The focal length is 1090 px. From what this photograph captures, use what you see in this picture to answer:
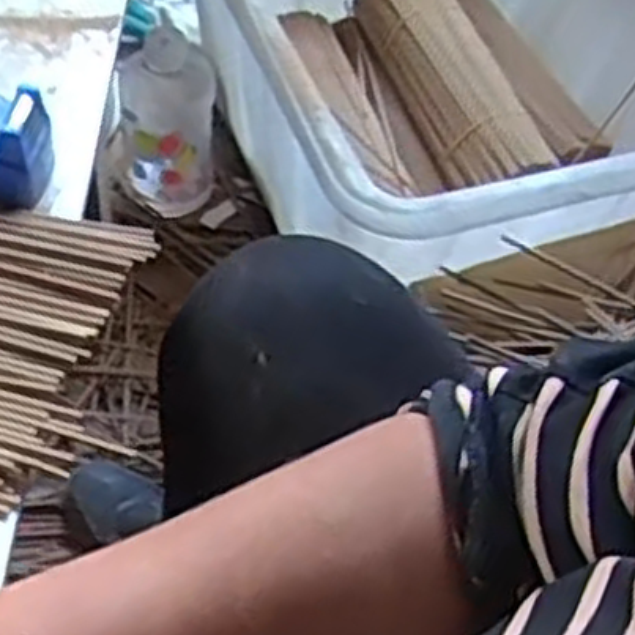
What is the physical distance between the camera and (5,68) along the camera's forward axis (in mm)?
635

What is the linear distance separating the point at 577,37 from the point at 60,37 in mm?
544

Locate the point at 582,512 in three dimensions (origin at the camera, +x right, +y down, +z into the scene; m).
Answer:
(0.071, 0.054, 0.313)

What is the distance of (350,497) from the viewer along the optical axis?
13.67 inches

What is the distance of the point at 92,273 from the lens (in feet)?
1.77

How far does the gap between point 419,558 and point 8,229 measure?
306 millimetres

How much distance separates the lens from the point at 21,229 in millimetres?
550

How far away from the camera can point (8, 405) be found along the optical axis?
0.49 metres

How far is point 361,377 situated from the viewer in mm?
534

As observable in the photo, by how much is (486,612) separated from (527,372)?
0.252 feet

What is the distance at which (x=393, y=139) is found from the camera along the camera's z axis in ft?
3.56

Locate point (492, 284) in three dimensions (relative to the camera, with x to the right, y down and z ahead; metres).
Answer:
(0.122, -0.023, 0.813)

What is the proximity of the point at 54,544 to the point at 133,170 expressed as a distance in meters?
0.38

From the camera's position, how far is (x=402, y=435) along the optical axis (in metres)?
0.37

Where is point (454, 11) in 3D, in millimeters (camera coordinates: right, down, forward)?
(128, -297, 1110)

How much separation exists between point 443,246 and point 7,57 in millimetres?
326

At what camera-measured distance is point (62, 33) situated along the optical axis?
2.142 feet

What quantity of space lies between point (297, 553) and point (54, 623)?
76 millimetres
